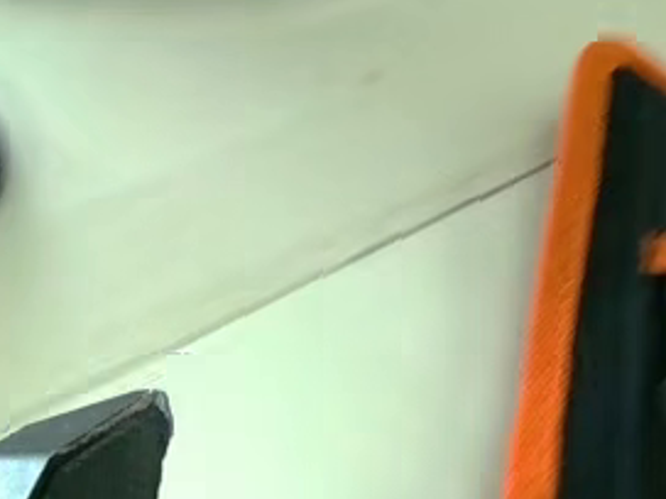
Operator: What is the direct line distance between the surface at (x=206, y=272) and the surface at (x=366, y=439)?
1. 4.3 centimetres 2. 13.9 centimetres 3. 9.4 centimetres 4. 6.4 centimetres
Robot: 4
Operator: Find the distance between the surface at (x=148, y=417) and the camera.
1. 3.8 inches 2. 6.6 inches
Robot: 1
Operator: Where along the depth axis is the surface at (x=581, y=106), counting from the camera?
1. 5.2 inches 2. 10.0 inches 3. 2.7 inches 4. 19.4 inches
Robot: 2
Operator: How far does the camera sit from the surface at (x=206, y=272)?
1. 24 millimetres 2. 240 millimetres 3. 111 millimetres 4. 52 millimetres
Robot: 2
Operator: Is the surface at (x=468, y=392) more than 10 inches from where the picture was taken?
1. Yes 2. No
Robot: 2
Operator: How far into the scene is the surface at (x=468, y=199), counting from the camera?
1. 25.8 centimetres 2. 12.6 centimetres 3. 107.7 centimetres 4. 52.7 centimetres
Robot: 1
